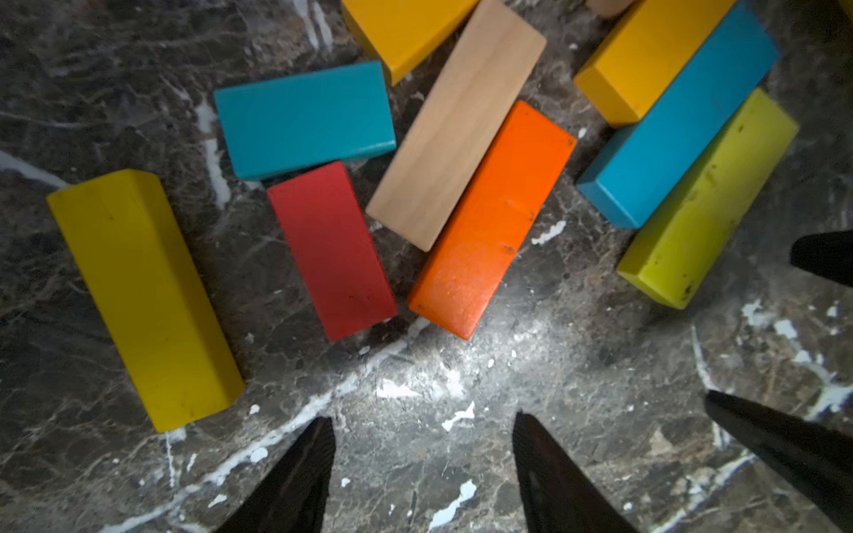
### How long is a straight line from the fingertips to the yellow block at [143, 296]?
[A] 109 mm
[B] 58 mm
A

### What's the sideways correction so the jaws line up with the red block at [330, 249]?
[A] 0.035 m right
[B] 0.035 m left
B

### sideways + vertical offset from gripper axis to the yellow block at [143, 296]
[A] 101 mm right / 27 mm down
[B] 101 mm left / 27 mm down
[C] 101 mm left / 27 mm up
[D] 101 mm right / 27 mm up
C

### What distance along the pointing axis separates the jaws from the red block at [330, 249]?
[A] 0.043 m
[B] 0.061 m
A

